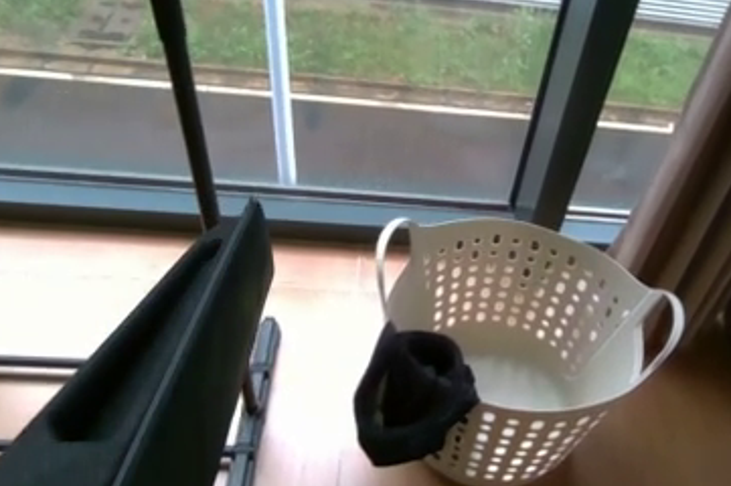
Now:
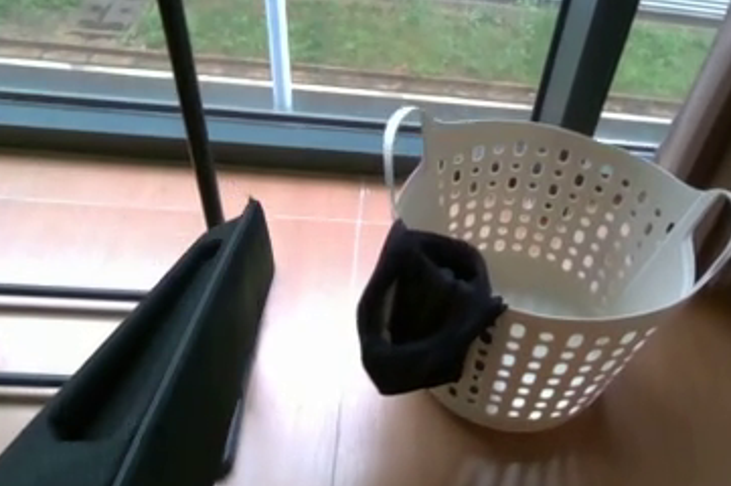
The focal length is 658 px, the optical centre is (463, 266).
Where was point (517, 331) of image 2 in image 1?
[488, 417]
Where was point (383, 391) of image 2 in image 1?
[376, 464]
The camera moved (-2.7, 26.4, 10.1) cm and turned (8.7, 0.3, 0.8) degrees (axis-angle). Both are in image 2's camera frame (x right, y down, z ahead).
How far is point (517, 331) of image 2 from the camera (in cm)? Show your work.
Same point in image 1: (488, 417)
Lens distortion: small
Corrected for the turn = (488, 417) rotated by (-8.7, -0.3, -0.8) degrees = (489, 526)
Shift in y = 526 - 331 = 195 px
Pixels from centre = 526 - 266 = 260 px
Depth = (focal length * move down - pixels from centre * move ahead) / shift = (658 * 26.4 - 260 * 10.1) / 195 = (17371.2 - 2626) / 195 = 14745.2 / 195 = 75.6 cm
